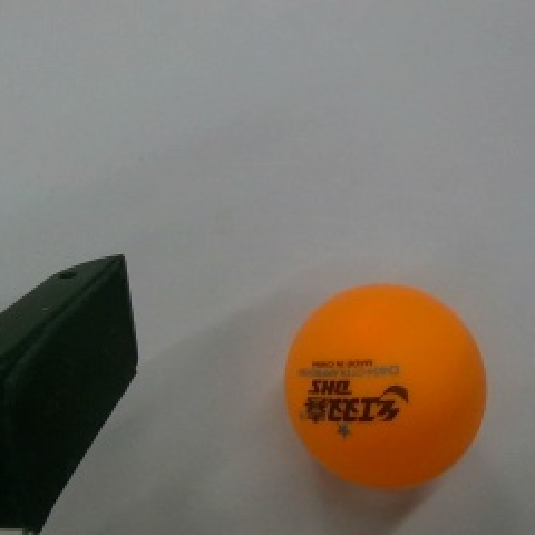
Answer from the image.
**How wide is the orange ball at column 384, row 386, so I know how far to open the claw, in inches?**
Side to side, the width of the orange ball at column 384, row 386 is about 1.5 in.

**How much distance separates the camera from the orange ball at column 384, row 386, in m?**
Seen from the camera, the orange ball at column 384, row 386 lies at a depth of 0.081 m.

